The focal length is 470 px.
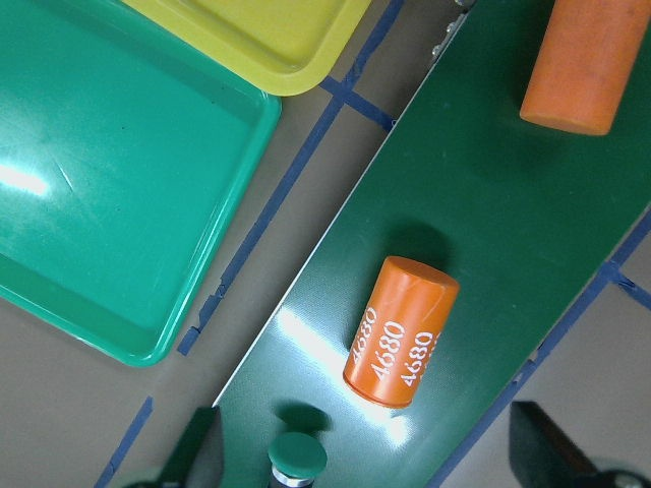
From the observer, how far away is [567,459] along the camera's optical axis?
0.365 ft

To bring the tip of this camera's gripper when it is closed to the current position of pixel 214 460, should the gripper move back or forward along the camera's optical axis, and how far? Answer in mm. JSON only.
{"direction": "back", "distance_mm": 25}

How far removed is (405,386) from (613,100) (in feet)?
0.62

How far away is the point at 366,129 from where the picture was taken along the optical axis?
1.159 ft

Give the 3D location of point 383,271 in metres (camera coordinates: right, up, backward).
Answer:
(0.034, -0.017, -0.282)

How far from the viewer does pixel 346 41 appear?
315mm

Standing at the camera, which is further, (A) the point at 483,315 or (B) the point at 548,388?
(B) the point at 548,388

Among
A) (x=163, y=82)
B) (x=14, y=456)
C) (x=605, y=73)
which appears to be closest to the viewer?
(x=605, y=73)

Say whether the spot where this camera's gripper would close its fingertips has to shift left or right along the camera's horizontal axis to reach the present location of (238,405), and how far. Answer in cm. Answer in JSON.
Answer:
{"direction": "left", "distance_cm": 7.3}

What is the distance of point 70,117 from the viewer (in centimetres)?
37.0

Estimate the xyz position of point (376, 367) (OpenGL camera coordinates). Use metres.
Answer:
(0.029, -0.073, -0.280)

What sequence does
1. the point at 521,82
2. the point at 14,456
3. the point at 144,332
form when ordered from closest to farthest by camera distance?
1. the point at 521,82
2. the point at 144,332
3. the point at 14,456

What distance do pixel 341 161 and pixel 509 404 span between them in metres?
0.24

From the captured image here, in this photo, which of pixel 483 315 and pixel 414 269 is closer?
pixel 414 269

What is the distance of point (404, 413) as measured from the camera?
0.32m

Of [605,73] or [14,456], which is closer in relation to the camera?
[605,73]

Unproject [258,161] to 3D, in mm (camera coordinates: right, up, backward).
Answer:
(-50, 60, -341)

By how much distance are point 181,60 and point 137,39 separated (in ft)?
0.12

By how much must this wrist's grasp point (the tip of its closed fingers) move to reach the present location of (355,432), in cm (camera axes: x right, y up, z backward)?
(0.7, -7.2, -16.4)

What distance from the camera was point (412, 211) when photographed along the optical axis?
293mm

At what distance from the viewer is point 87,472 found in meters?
0.43

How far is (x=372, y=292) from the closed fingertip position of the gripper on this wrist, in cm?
13.5

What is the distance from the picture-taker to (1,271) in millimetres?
383

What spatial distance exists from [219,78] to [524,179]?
0.746 ft

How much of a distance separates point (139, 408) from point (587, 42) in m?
0.42

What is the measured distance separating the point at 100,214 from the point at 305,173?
17.0cm

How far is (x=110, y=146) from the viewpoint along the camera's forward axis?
0.37 metres
